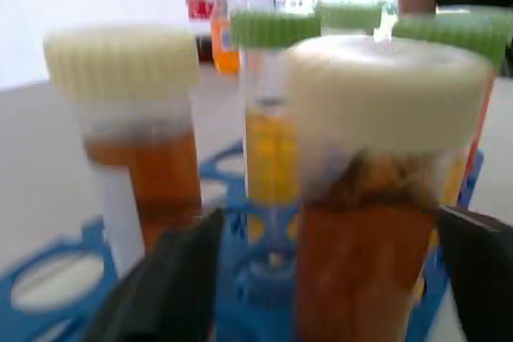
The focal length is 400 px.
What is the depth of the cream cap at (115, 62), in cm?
9.1
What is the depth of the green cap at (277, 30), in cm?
15.0
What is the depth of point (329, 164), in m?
0.080
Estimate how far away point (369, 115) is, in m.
0.072
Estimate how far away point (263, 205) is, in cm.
18.0
